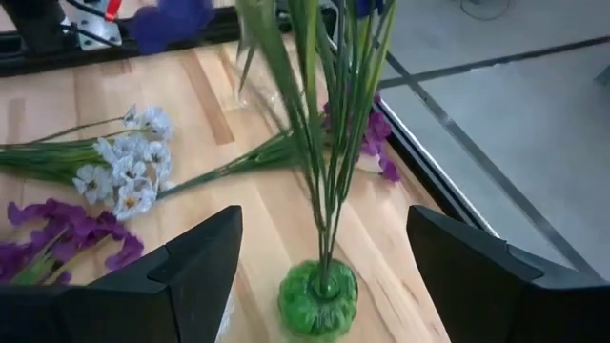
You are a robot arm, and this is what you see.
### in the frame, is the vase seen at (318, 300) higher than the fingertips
No.

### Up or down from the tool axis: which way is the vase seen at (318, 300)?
It's down in the gripper's frame.

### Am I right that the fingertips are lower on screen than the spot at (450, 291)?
No.

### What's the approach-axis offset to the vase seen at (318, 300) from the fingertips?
3.0 in or so.

